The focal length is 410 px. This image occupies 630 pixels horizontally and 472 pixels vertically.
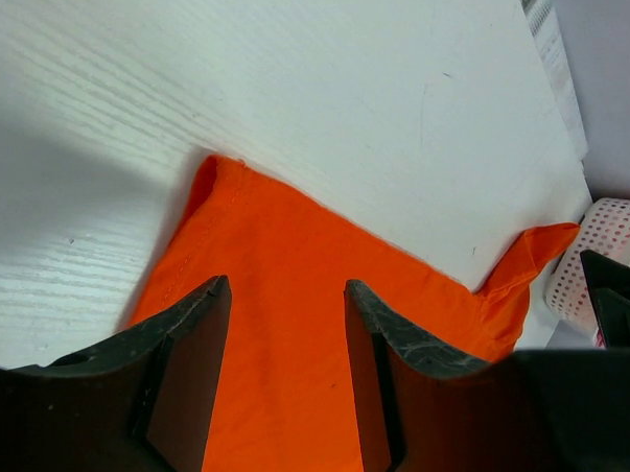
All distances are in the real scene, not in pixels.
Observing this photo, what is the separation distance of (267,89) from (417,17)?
0.11 meters

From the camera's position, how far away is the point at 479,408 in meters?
0.04

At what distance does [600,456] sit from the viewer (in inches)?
1.18

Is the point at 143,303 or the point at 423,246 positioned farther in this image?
the point at 423,246

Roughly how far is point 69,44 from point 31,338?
0.11m

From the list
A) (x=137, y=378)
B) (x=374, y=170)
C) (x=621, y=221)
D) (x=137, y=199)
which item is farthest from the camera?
(x=621, y=221)

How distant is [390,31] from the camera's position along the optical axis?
0.23 metres

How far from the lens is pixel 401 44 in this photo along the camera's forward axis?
0.24m

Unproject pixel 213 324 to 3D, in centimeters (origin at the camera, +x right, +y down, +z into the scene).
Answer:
(-3.1, 2.7, 12.3)

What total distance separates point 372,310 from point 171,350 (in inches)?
2.04

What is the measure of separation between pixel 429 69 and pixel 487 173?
0.481 feet

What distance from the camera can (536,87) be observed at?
1.240ft

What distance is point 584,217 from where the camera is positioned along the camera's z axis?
0.65 meters

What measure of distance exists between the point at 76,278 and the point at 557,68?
464 mm

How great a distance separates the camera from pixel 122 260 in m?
0.17

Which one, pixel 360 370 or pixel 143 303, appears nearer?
pixel 360 370

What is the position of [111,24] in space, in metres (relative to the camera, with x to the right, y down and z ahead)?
(-0.070, -0.073, 0.138)

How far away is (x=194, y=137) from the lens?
17.3cm

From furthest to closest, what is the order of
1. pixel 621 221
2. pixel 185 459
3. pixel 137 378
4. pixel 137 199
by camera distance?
pixel 621 221 > pixel 137 199 > pixel 185 459 > pixel 137 378

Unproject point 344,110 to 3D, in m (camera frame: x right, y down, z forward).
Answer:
(0.016, -0.069, 0.226)

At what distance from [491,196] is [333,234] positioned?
0.22 meters

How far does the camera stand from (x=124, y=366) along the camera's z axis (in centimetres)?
6.8

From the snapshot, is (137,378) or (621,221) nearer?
(137,378)
